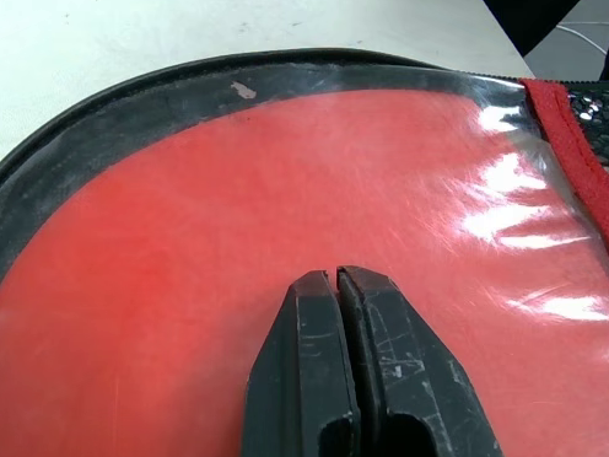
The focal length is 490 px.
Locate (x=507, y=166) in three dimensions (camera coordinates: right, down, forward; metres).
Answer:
(0.056, -0.017, 0.137)

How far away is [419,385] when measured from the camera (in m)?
0.065

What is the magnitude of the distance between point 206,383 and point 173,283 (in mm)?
24

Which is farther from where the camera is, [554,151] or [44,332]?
[554,151]

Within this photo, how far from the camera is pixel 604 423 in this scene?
0.101 meters

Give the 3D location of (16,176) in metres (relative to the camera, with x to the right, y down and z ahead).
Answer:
(-0.067, -0.012, 0.109)

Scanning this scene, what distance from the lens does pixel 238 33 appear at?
192 mm

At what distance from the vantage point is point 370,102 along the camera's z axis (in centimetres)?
14.1

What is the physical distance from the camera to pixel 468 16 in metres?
0.210

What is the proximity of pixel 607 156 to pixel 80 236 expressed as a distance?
14.1 centimetres

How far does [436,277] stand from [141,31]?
0.494 ft

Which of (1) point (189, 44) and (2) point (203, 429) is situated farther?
(1) point (189, 44)

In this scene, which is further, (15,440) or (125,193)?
(125,193)

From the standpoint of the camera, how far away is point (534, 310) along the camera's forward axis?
0.114m

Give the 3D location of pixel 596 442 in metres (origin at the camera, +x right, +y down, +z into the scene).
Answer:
(0.059, 0.043, 0.098)

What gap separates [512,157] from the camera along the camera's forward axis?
0.138m

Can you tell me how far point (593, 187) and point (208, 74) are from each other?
0.361 feet

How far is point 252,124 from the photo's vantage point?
13.2 centimetres

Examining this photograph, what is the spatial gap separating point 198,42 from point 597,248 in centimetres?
15.3

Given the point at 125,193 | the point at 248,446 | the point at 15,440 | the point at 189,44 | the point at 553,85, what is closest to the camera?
the point at 248,446

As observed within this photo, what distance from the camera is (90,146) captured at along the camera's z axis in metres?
0.119

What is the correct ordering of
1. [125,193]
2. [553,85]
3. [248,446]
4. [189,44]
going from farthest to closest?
[189,44]
[553,85]
[125,193]
[248,446]

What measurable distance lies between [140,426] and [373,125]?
9.6 cm
